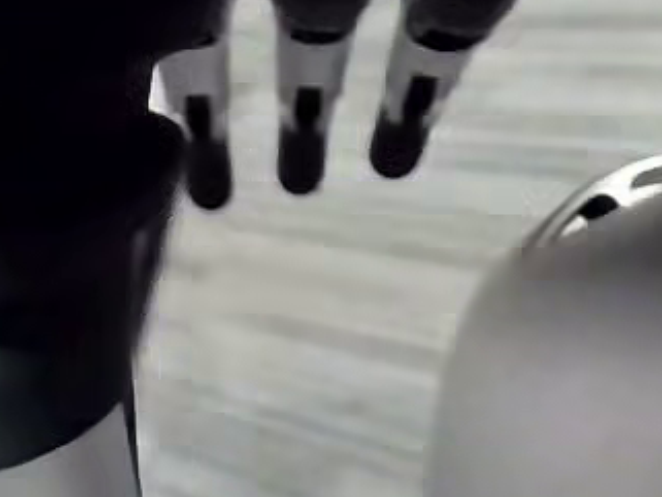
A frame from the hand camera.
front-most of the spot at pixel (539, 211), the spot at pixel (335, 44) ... The spot at pixel (335, 44).
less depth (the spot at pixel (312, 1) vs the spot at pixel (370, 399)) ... The spot at pixel (312, 1).
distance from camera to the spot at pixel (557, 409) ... 5.0 inches.
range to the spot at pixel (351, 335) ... 25.1 inches.
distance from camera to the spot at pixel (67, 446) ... 2.7 inches.
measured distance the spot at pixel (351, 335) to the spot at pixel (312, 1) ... 22.4 inches.
